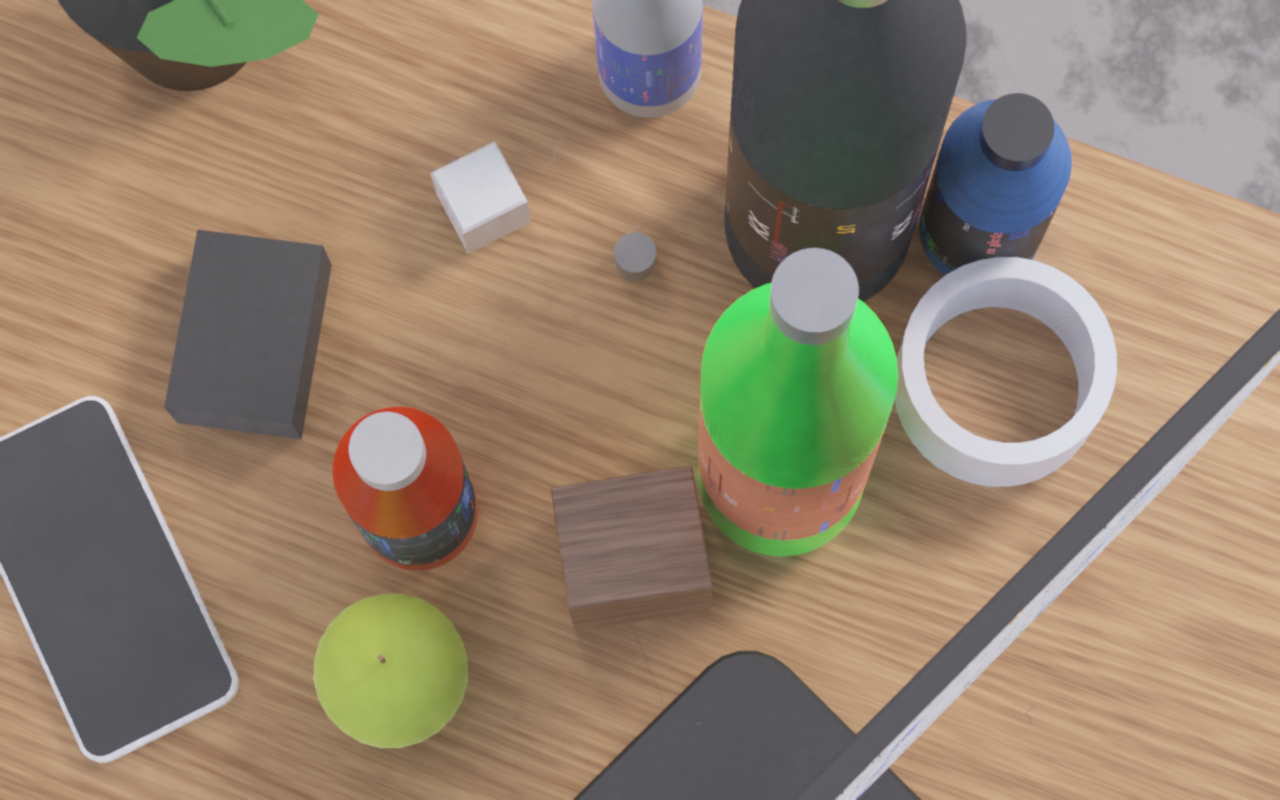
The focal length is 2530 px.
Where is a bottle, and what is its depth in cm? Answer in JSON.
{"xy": [793, 407], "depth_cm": 93.8}
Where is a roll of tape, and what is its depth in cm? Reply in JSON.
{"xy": [1040, 302], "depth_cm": 115.1}
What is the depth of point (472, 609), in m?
1.146
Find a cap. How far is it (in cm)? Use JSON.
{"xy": [635, 256], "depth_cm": 116.9}
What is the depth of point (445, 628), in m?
1.097
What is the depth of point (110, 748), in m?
1.125
